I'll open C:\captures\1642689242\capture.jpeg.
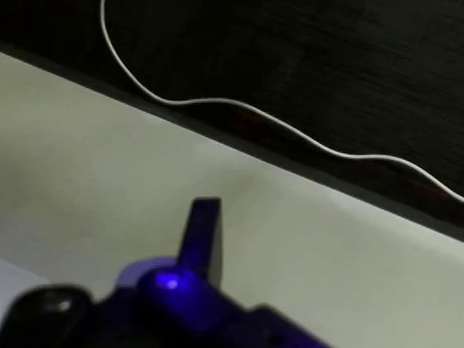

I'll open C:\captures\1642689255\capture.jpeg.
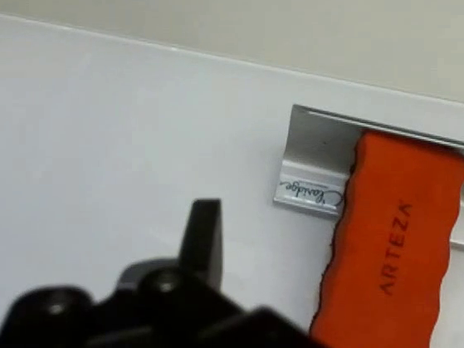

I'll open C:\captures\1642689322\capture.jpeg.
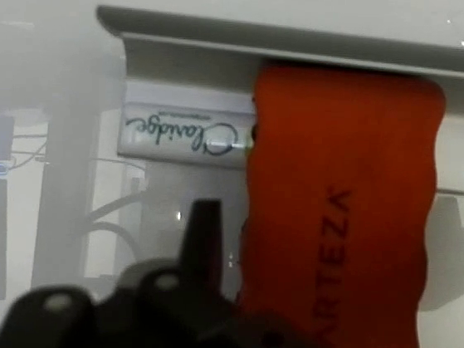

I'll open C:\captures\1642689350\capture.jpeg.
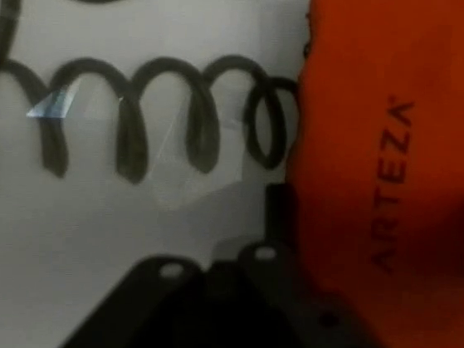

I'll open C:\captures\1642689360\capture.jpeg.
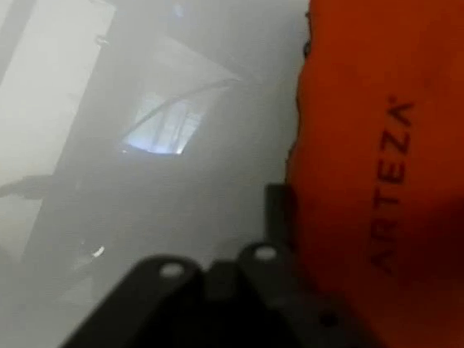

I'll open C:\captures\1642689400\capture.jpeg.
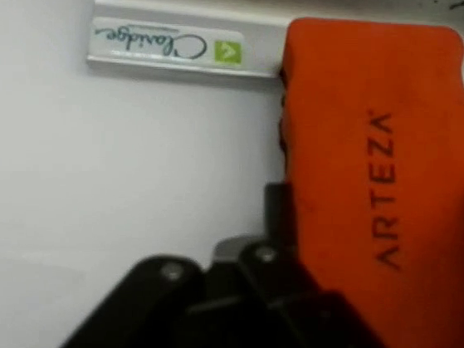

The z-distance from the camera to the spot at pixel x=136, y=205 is 0.2 metres.
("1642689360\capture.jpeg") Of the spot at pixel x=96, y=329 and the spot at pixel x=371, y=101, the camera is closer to the spot at pixel x=96, y=329.
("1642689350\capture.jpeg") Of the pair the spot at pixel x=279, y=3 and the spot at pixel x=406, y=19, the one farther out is the spot at pixel x=279, y=3.
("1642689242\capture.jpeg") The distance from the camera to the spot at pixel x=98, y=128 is 1.1 metres.
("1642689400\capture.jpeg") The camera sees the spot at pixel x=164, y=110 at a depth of 0.2 metres.
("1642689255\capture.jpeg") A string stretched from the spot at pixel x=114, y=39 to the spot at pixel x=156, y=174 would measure 0.1 metres.
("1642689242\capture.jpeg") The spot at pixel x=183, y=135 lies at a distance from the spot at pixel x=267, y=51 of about 0.3 metres.
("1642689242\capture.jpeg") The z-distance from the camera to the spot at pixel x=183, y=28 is 1.3 metres.
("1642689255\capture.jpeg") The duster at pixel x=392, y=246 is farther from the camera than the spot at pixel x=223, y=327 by 0.2 metres.
